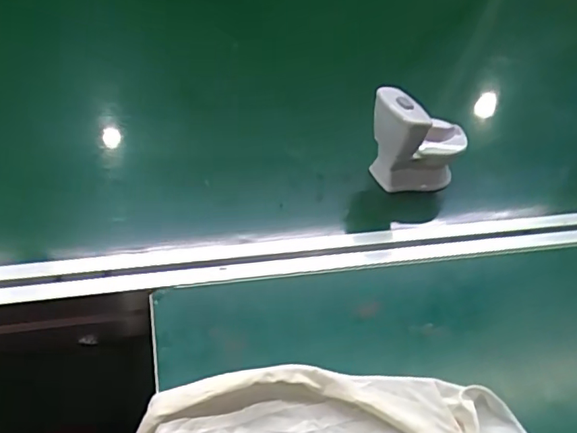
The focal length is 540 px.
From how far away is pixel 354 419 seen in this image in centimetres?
36.7

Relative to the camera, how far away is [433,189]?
565mm

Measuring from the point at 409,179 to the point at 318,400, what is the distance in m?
0.266

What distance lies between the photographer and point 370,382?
15.09 inches

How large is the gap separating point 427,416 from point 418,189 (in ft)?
0.833

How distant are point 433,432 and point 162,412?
0.181 m

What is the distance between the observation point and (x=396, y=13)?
3.604 ft

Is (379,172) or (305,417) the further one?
(379,172)

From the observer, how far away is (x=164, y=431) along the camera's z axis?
349 millimetres

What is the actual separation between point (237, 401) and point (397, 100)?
12.22 inches

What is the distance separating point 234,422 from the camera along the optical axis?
353 millimetres

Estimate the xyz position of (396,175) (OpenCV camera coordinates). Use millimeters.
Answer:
(109, -41, 546)

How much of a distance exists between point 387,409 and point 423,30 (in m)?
0.974

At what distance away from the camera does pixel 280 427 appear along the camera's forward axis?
355 mm

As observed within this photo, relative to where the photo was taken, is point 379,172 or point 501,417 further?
point 379,172

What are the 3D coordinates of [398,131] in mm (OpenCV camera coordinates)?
(104, -80, 512)

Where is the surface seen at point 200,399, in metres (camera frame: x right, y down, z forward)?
(-0.058, 0.122, 0.359)

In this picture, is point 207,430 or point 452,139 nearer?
point 207,430

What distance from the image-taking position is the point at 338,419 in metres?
0.366

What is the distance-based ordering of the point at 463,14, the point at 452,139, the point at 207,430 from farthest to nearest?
the point at 463,14, the point at 452,139, the point at 207,430

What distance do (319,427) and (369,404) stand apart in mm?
37

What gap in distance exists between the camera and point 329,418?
1.196 feet

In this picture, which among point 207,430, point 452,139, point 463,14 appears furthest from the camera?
point 463,14
